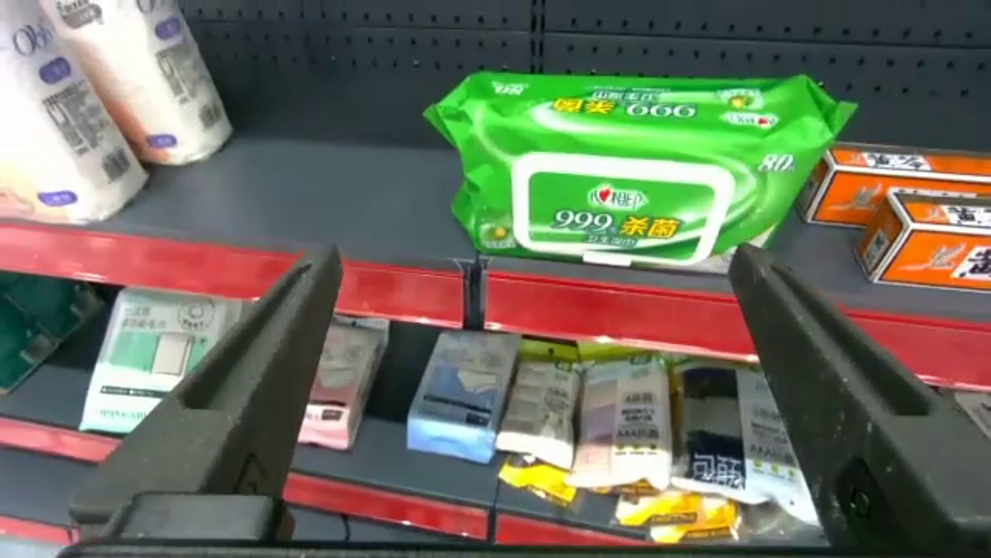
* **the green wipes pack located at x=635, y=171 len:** 166 millimetres
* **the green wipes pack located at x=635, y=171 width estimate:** 100 millimetres
